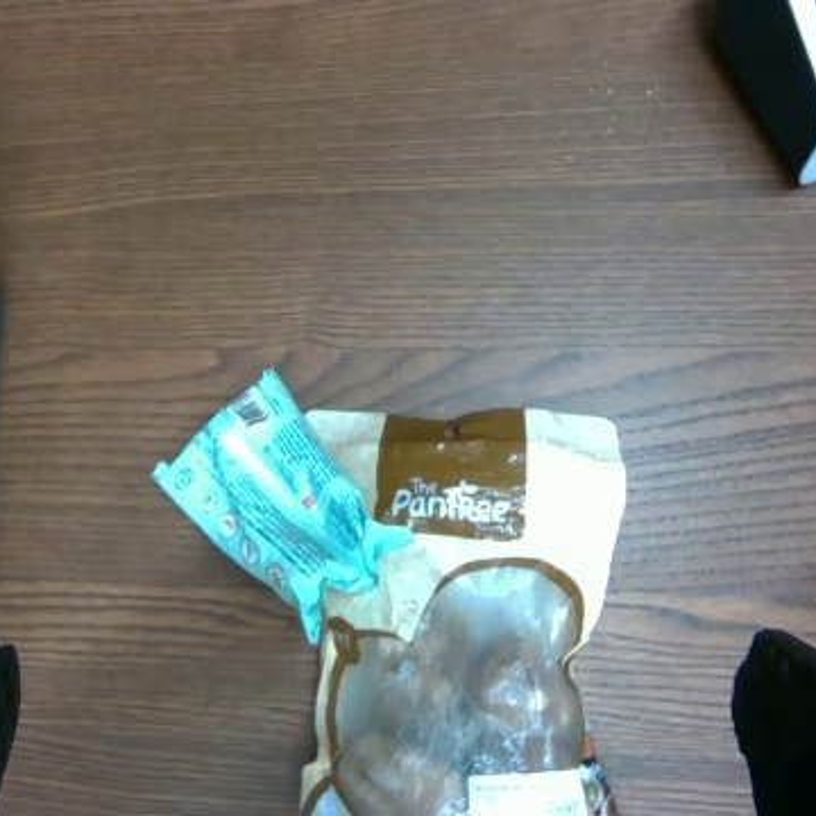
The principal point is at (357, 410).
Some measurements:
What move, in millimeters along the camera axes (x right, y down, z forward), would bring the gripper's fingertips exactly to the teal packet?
(-45, 0, 239)

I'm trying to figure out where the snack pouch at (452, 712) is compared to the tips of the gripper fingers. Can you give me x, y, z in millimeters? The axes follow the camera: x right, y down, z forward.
(42, 96, 218)

